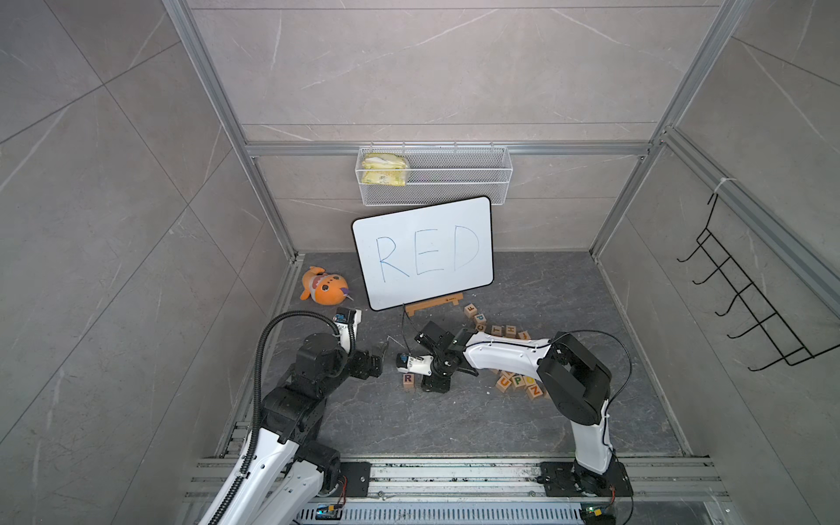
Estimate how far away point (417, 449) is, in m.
0.80
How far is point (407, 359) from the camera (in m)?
0.81
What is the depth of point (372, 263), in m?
0.93
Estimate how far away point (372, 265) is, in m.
0.94
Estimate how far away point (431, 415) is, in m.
0.85
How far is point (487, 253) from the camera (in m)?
1.01
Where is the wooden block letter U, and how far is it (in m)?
(503, 383), 0.875 m
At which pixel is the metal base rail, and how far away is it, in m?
(365, 485), 0.745 m
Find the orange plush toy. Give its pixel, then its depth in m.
(327, 289), 1.012 m
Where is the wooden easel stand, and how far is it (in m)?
(455, 299), 1.040 m
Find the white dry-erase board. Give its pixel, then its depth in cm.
(412, 255), 95.3 cm
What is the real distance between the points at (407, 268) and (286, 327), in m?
0.44
